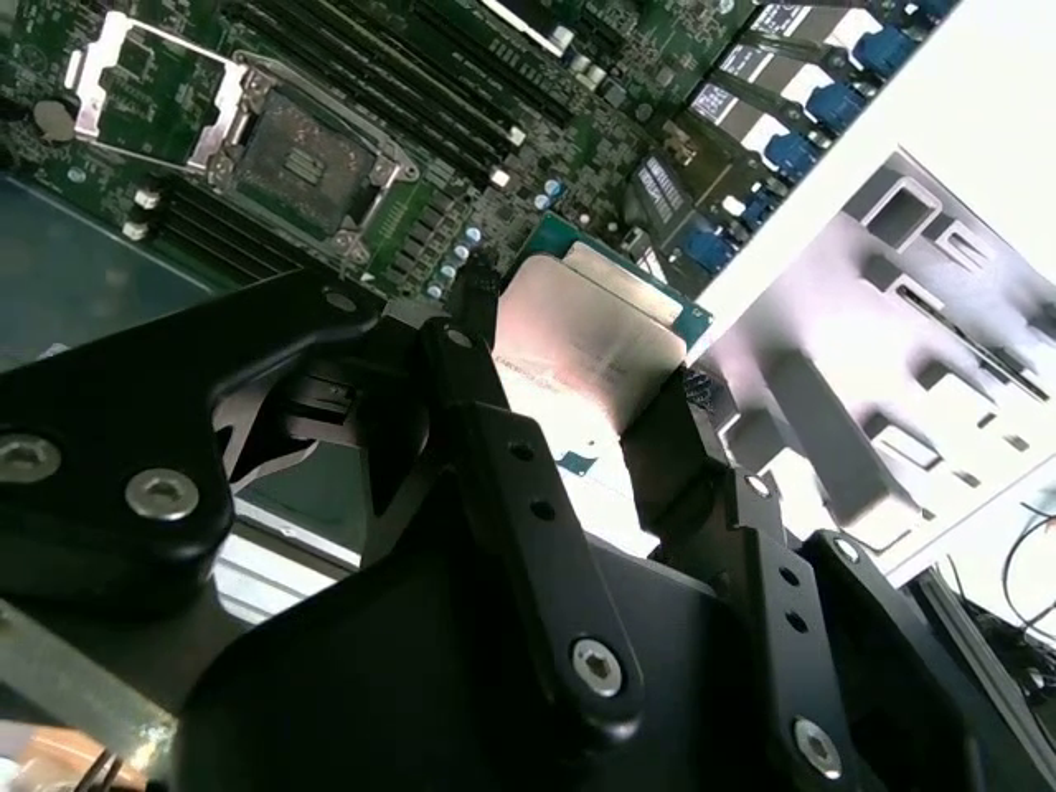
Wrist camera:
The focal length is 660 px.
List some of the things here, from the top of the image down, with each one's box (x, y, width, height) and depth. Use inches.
1. green motherboard: [0, 0, 752, 300]; 13.2 in
2. black RAM slot: [257, 0, 258, 160]; 12.2 in
3. black RAM slot: [414, 3, 159, 122]; 12.6 in
4. black RAM slot: [243, 7, 245, 179]; 12.1 in
5. blue connector: [853, 25, 63, 54]; 8.1 in
6. blue connector: [805, 82, 61, 52]; 8.2 in
7. blue connector: [764, 132, 58, 50]; 8.6 in
8. blue connector: [739, 188, 41, 43]; 9.2 in
9. blue connector: [681, 229, 57, 45]; 9.3 in

